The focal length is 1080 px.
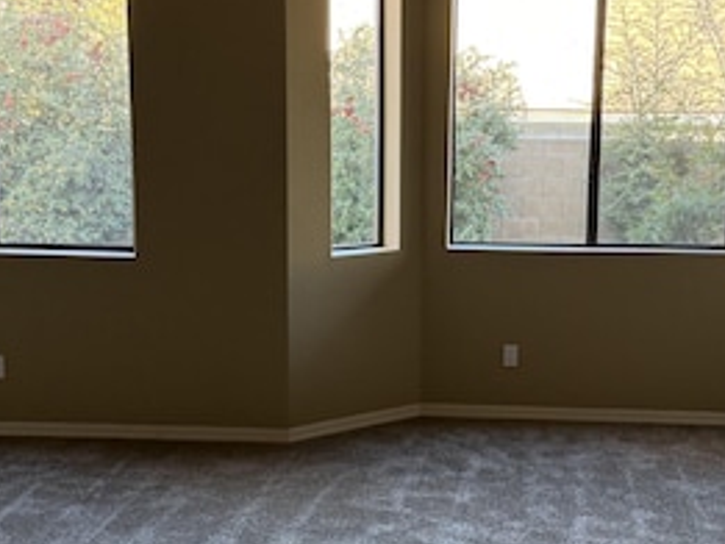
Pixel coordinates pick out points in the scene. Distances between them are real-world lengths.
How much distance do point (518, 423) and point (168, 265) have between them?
1.98 metres

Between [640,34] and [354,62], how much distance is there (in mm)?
1487

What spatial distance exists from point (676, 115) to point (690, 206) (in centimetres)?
49

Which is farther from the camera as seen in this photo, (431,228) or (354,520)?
(431,228)

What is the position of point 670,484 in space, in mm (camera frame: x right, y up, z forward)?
(1362, -937, 4682)

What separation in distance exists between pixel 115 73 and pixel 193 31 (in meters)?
0.46

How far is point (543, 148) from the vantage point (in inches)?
225

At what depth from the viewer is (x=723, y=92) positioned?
5521mm

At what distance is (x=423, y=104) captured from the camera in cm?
562

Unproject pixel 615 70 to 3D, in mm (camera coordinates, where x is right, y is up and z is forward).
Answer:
(1323, 1047, 5594)

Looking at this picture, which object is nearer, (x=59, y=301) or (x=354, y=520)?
(x=354, y=520)

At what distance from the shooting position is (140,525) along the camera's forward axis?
4.23 meters

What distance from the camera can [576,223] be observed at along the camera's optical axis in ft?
18.8

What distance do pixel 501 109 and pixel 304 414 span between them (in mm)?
1903

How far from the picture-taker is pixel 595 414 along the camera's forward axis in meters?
5.70

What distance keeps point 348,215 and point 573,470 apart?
67.8 inches

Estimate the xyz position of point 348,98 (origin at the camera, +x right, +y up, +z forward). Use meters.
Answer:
(-0.06, 0.87, 5.48)

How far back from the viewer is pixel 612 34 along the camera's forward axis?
18.3ft

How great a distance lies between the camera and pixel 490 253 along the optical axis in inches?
225

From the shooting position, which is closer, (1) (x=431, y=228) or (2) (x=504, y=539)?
(2) (x=504, y=539)

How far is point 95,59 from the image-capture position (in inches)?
207
